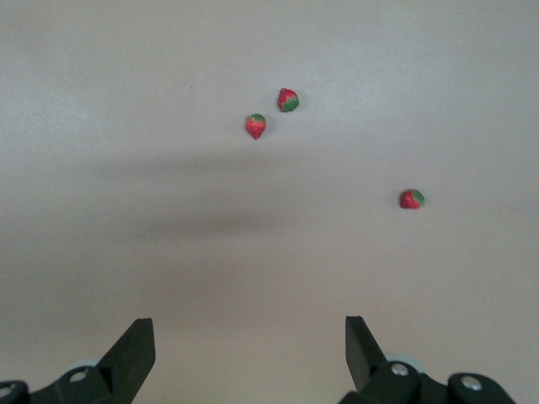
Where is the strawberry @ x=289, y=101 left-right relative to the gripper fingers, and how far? I'd say 0.041 m to the right.
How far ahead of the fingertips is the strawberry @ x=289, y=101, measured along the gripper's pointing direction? About 0.349 m.
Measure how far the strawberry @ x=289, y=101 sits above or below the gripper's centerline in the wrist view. Looks like 0.174 m up.
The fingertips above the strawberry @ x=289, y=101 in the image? No.
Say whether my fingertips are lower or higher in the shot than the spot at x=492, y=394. In the shot, the fingertips appear higher than the spot at x=492, y=394.
